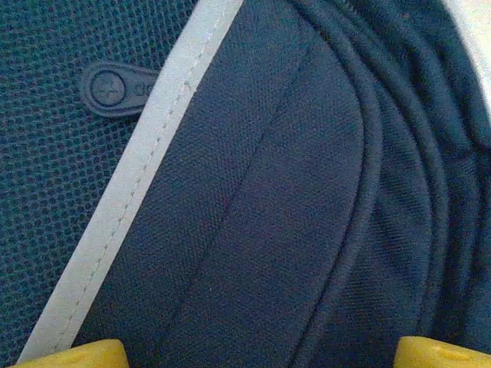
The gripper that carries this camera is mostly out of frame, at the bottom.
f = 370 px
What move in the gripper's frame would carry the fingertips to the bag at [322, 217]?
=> Right: 1.8 centimeters, up: 2.7 centimeters and forward: 2.7 centimeters.
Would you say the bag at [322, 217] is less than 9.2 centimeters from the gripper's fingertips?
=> Yes.
